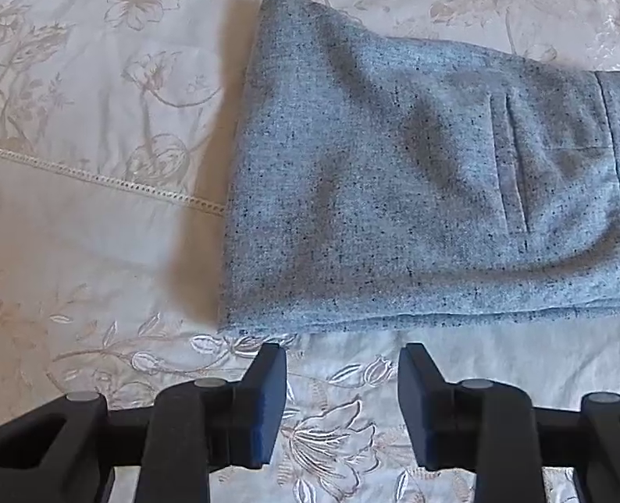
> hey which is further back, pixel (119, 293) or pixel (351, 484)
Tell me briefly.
Probably pixel (119, 293).
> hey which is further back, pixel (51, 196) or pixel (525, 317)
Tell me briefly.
Probably pixel (51, 196).
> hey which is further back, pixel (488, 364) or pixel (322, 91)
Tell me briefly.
Probably pixel (322, 91).
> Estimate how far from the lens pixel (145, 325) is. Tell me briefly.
37.0 centimetres, roughly.
